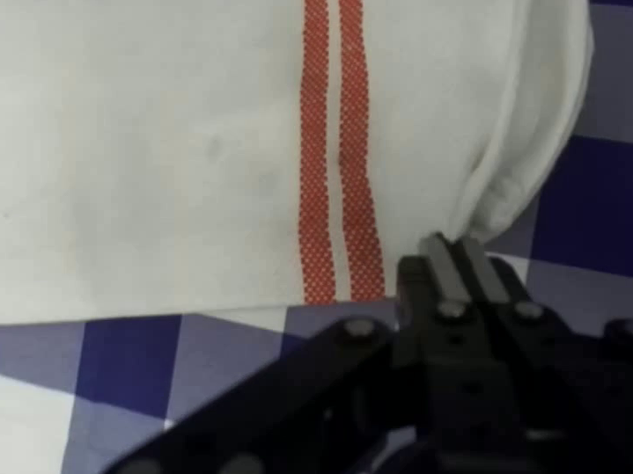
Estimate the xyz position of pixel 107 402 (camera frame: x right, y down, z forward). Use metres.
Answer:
(-0.084, 0.067, 0.266)

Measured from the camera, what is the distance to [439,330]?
12.4 cm

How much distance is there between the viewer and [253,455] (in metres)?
0.09

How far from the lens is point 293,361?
0.369ft

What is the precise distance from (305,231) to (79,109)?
4.07 inches

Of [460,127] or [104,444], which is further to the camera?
[104,444]

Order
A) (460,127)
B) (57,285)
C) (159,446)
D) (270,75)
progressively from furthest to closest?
(57,285) > (270,75) > (460,127) > (159,446)

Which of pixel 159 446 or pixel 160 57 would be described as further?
pixel 160 57

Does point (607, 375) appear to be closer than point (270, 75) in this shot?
Yes

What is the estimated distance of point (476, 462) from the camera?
0.08 metres

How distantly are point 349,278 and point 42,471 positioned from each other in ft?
0.51

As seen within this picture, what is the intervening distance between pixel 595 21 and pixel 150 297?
0.625 feet

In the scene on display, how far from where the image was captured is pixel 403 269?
6.42 inches

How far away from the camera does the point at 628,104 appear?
21.1 centimetres

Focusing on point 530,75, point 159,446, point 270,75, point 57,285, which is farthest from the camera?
point 57,285

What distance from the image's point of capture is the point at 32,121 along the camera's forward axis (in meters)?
0.26

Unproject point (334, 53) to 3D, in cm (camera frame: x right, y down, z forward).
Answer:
(0.7, -6.6, 22.8)

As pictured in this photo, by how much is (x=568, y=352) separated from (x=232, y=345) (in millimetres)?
157

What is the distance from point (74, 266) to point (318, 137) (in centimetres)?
11.3

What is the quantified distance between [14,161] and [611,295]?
0.23 metres

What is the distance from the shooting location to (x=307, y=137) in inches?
9.27

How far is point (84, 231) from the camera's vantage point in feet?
0.86

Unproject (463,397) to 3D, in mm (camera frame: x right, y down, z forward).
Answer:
(22, 24, 97)
